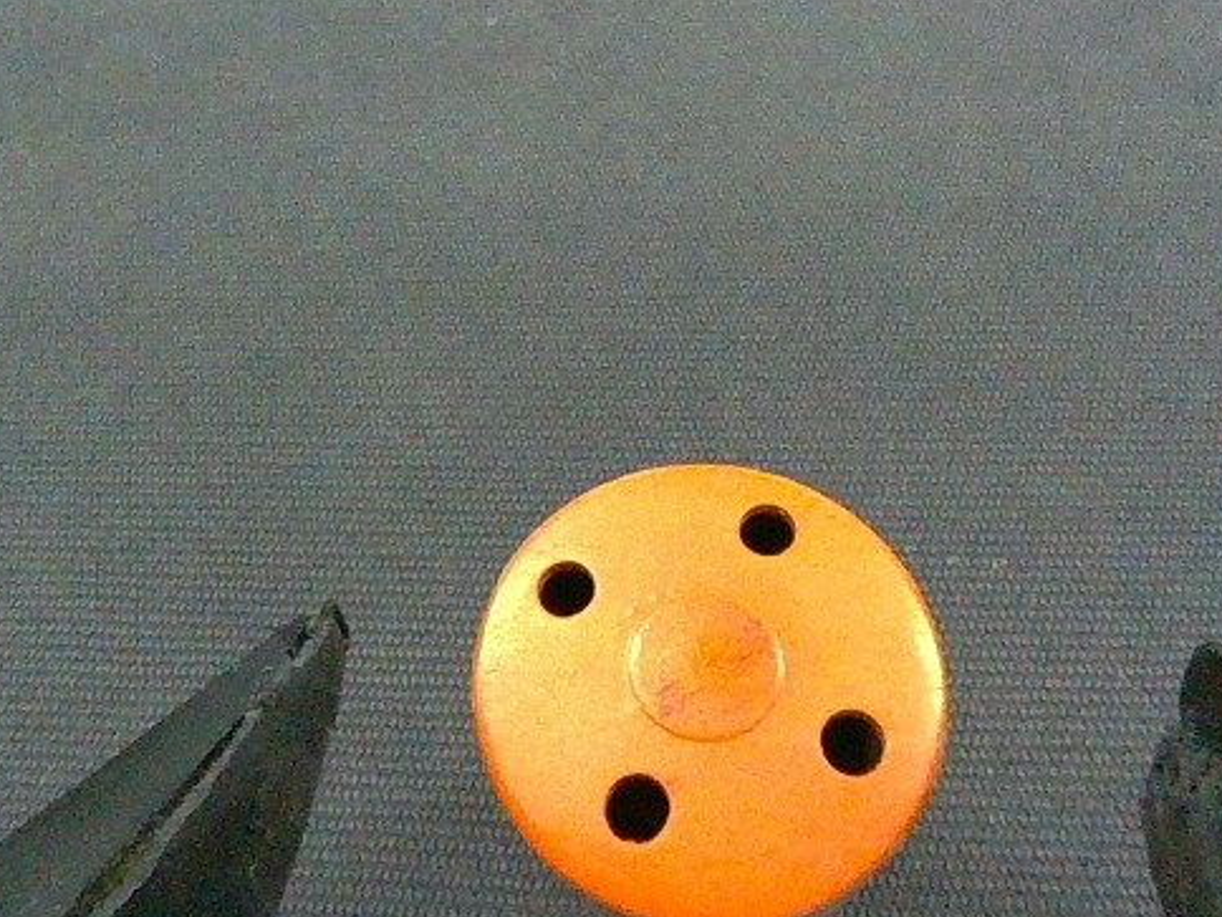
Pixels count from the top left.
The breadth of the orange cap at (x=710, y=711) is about 4.4cm.
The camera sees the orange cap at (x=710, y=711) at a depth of 9.2cm.
